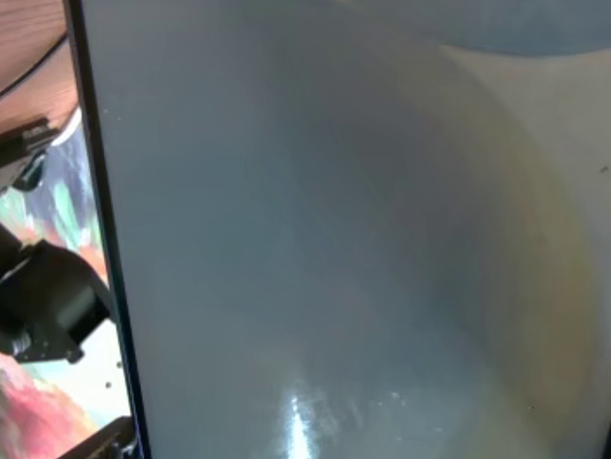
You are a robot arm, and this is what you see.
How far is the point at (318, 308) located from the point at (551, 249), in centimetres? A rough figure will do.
3 centimeters
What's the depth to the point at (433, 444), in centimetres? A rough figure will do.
9 centimeters
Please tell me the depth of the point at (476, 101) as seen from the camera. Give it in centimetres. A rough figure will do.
7 centimeters
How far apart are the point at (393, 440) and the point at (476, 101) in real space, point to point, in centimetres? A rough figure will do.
5 centimeters
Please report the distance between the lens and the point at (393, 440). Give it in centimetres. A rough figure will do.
9 centimeters
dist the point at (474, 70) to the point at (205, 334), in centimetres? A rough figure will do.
5 centimeters
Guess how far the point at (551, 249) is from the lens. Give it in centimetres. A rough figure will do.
8 centimeters
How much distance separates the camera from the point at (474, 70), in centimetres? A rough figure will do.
7 centimeters
